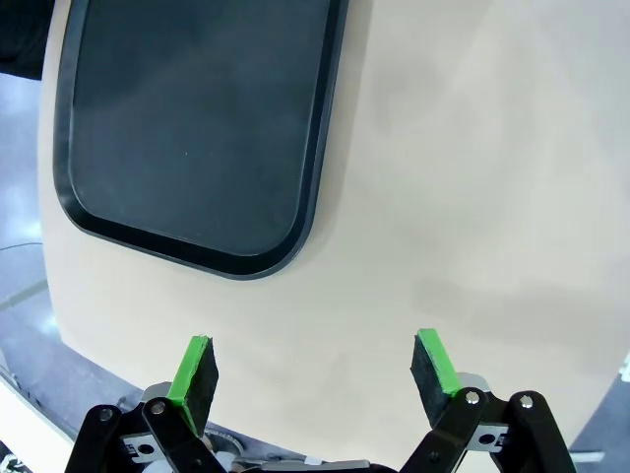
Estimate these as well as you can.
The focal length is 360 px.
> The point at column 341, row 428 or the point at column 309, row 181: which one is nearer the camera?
the point at column 309, row 181
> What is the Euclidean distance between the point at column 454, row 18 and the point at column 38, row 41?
about 46.9 cm
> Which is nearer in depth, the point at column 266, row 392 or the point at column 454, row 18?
the point at column 454, row 18
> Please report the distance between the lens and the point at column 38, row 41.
about 30.0 cm
